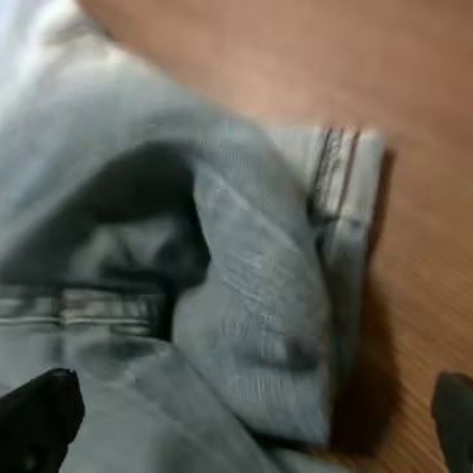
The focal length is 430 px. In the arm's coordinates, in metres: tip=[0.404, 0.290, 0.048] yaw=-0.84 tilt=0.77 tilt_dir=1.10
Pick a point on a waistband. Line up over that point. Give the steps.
Waistband: at (275, 330)
Spot straight below the gripper: (303, 381)
Offset right in the picture: about -0.007 m
Offset up in the picture: about 0.016 m
Picture right, in the arm's axes = (cos(yaw), sin(yaw)) = (cos(-0.84), sin(-0.84)) = (0.667, -0.745)
Picture up, in the arm's axes = (-sin(yaw), cos(yaw)) = (0.745, 0.667)
Move = offset right * picture right + offset up * picture up = -0.007 * (0.667, -0.745) + 0.016 * (0.745, 0.667) = (0.007, 0.016) m
Goal = tip + move = (0.404, 0.290) + (0.007, 0.016) = (0.411, 0.306) m
Length of the move = sqrt(0.007^2 + 0.016^2) = 0.017 m
Lined up before moving (within 0.02 m)? 0.017 < 0.02, so yes
